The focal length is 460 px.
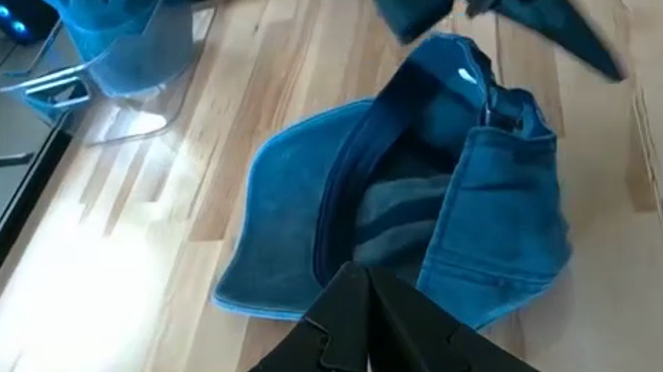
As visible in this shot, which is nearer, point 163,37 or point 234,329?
point 234,329

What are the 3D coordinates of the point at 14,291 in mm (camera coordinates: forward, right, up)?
(457, -320, -107)

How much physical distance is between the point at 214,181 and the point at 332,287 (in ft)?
1.222

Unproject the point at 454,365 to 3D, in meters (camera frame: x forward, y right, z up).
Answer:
(0.061, 0.017, -0.024)

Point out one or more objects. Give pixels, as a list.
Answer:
- hat [442, 218]

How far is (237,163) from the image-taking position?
44.6cm

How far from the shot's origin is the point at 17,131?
7.935 feet

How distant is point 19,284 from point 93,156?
0.534 ft

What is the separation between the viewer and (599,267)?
0.278 metres

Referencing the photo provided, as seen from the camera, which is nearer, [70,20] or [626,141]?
[626,141]

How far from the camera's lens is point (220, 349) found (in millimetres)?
338

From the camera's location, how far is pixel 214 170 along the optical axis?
453 mm

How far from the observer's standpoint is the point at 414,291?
89mm

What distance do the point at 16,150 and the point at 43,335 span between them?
2.340 m

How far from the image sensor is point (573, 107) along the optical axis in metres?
0.349

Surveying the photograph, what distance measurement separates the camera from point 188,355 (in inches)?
13.57

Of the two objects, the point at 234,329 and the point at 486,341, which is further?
the point at 234,329

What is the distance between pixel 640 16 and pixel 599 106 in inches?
3.90
